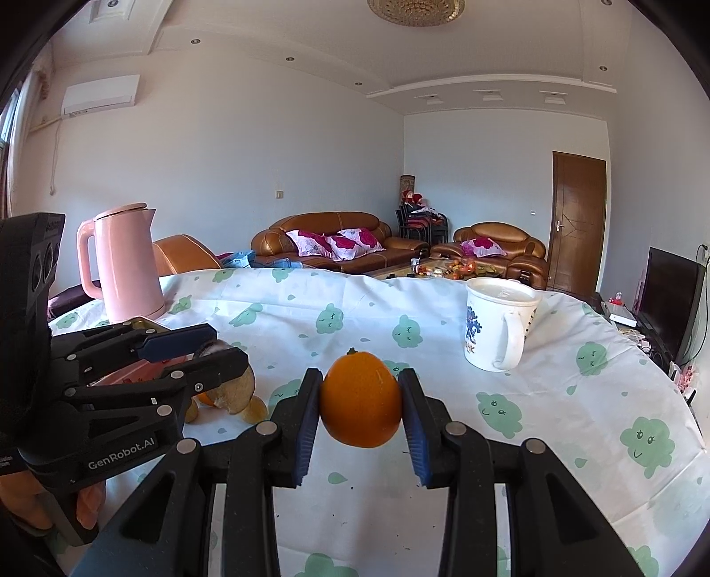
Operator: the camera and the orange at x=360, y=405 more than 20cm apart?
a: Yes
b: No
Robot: b
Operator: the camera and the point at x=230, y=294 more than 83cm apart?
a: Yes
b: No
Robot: b
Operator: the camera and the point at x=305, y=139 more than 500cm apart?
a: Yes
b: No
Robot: b
